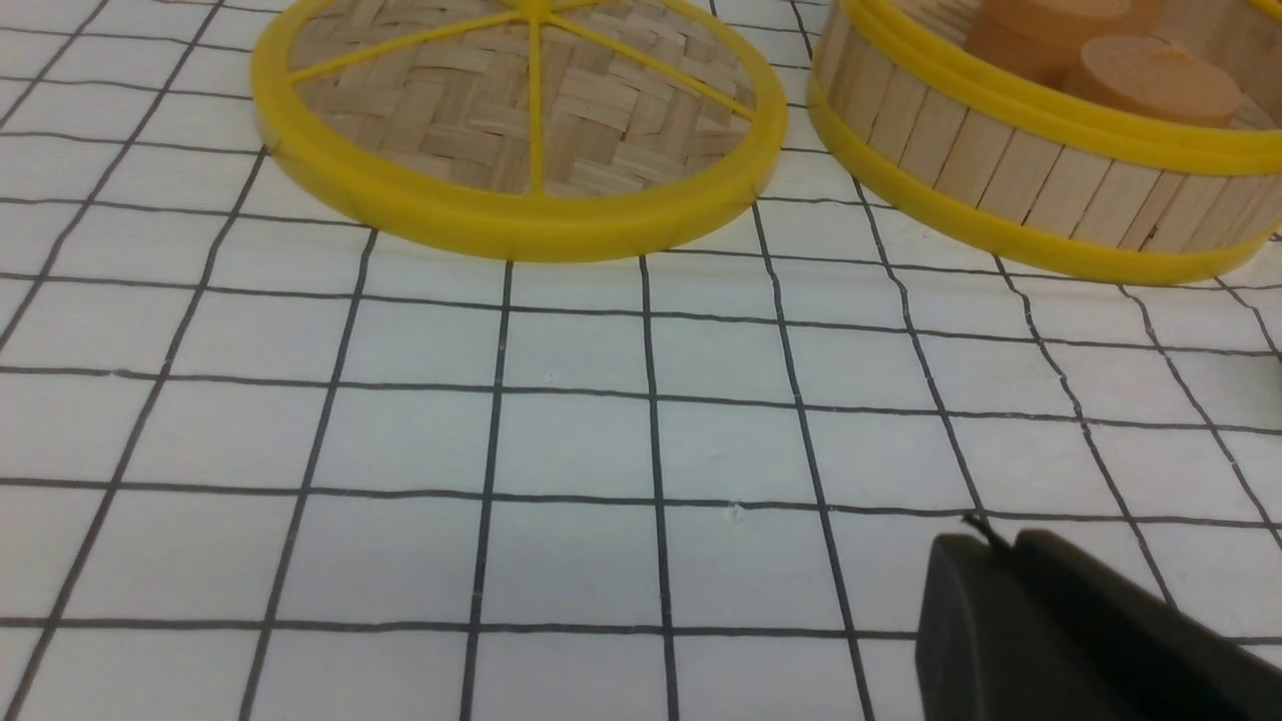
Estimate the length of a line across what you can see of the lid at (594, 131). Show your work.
Physical size: about 20.2 cm
Opposite edges: (260, 131), (783, 131)
Size in pixels = 783 - 260 = 523 px
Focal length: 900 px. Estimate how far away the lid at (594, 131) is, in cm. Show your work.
Depth = focal length * physical size / size in pixels = 900 * 20.2 / 523 = 34.8 cm
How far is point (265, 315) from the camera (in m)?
0.288
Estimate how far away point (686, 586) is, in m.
0.241
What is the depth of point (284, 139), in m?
0.323
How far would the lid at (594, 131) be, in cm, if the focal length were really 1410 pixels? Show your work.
Depth = focal length * physical size / size in pixels = 1410 * 20.2 / 523 = 54.5 cm
